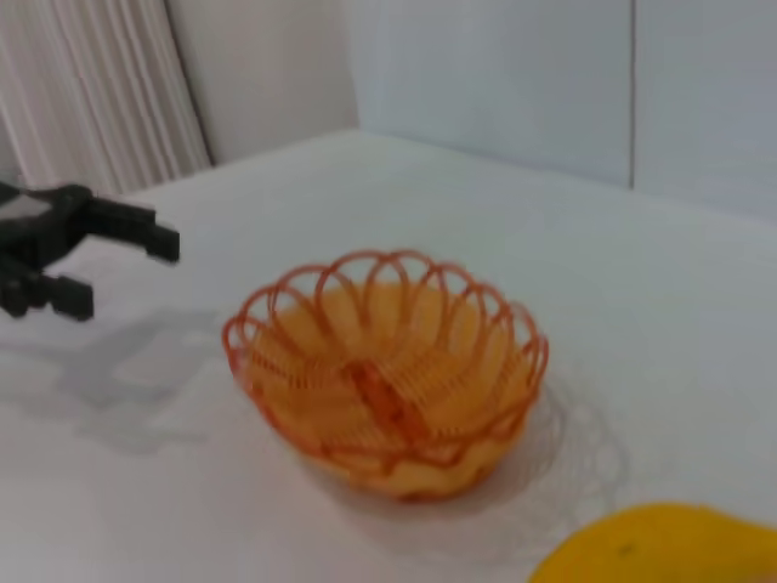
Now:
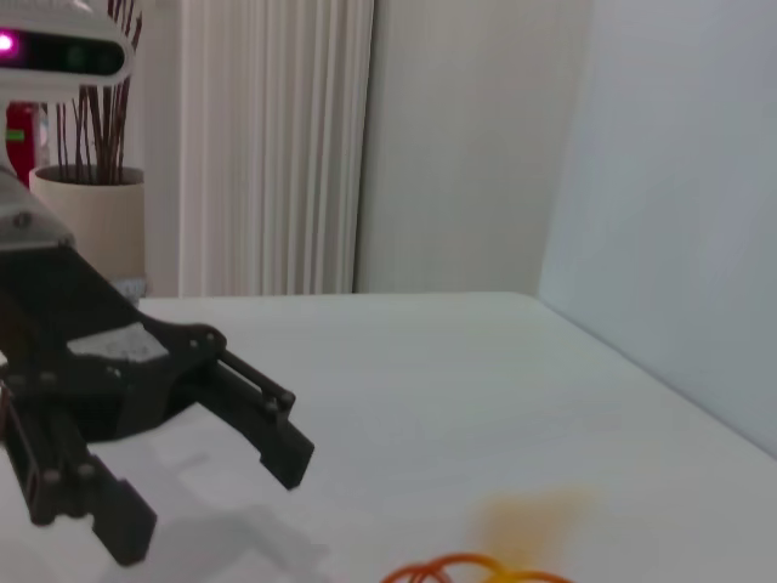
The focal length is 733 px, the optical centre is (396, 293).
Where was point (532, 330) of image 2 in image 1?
[361, 152]
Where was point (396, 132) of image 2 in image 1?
[203, 36]
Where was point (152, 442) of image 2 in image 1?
hidden
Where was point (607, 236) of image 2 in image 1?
[394, 52]
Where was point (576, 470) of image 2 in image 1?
[405, 224]
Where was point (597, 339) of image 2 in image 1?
[415, 142]
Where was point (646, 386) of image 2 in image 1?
[454, 160]
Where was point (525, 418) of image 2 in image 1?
[363, 207]
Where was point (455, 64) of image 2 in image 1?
out of view
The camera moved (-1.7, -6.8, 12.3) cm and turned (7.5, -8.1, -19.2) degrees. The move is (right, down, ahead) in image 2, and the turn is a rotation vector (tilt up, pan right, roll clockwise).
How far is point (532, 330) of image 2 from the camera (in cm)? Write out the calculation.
In image 1: (361, 152)
Lens distortion: small
Corrected for the turn = (361, 152) rotated by (-7.5, 8.1, 19.2) degrees = (495, 261)
Parallax in y = 261 - 330 = -69 px
Pixels from centre = 261 - 293 = -32 px
Depth = (focal length × move down - pixels from centre × move ahead) / parallax = (733 × (-6.8) - (-32) × 12.3) / (-69) = (-4984.4 - (-393.6)) / (-69) = -4590.8 / (-69) = 66.5 cm
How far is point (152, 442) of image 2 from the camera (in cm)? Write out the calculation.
In image 1: hidden, so can't triangulate
Depth ≈ 42.4 cm
